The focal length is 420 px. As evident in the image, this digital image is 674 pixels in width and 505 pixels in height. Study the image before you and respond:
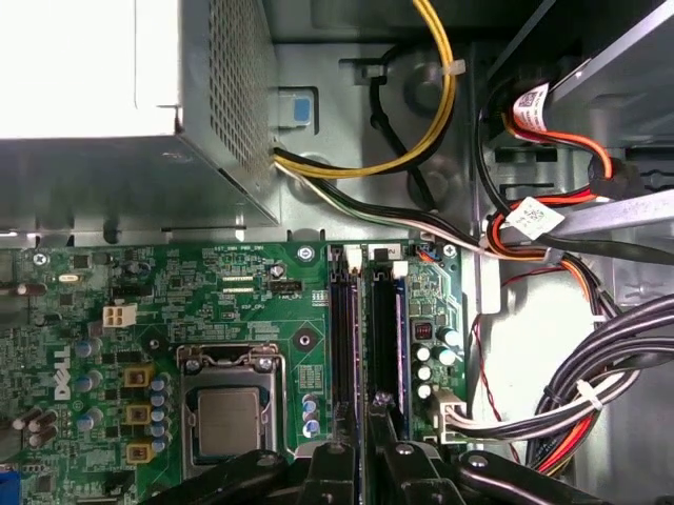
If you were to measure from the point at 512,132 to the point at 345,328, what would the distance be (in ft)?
0.369

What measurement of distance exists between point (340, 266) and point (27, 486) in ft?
0.622

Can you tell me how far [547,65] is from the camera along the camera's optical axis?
0.152 m

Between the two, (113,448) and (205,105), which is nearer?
(205,105)

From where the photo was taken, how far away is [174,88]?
0.070 m

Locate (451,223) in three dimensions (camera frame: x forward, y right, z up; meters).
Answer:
(0.223, 0.062, 0.019)

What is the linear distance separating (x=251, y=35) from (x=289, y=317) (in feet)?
0.414

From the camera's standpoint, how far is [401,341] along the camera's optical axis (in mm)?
192

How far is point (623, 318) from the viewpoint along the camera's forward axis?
0.159 meters

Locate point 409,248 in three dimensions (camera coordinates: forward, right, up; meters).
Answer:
(0.212, 0.037, 0.005)

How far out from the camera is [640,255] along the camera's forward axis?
0.485 feet

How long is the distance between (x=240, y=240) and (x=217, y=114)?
122 mm

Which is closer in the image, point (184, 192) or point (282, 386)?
point (184, 192)

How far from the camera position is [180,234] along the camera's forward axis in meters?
0.214

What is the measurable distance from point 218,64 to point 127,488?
20.8cm

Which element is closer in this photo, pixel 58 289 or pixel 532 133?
pixel 532 133

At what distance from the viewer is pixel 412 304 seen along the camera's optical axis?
0.211 metres

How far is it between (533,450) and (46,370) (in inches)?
9.05

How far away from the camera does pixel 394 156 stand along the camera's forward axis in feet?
0.736

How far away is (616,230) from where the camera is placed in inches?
5.85

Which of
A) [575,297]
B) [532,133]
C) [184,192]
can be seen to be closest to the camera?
[184,192]

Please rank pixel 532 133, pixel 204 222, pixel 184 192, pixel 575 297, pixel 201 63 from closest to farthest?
1. pixel 201 63
2. pixel 184 192
3. pixel 532 133
4. pixel 204 222
5. pixel 575 297

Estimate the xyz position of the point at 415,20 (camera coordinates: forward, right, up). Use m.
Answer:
(0.206, 0.040, 0.118)
